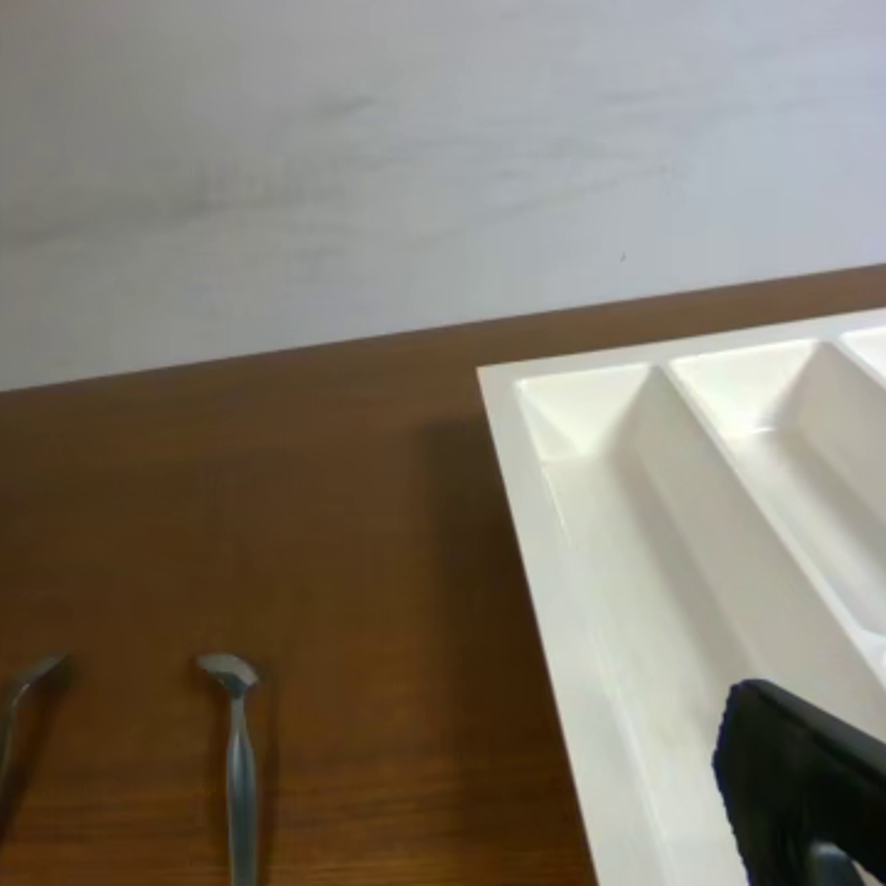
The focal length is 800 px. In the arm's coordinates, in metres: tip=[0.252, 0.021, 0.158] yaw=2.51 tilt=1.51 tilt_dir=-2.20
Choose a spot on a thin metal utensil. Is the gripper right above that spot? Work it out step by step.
Thin metal utensil: pixel (232, 673)
Spot straight below the gripper: below the picture
Offset right in the picture: about -0.075 m
Offset up in the picture: about 0.175 m
Picture right, in the arm's axes = (cos(yaw), sin(yaw)) = (cos(2.51), sin(2.51)) = (-0.807, 0.590)
Picture up, in the arm's axes = (-sin(yaw), cos(yaw)) = (-0.590, -0.807)
Move = offset right * picture right + offset up * picture up = -0.075 * (-0.807, 0.590) + 0.175 * (-0.590, -0.807) = (-0.043, -0.185) m
Goal = tip + move = (0.252, 0.021) + (-0.043, -0.185) = (0.209, -0.164) m
Distance to move = sqrt((-0.043)^2 + (-0.185)^2) = 0.190 m
Lined up (within 0.02 m)? 0.190 >= 0.02, so no
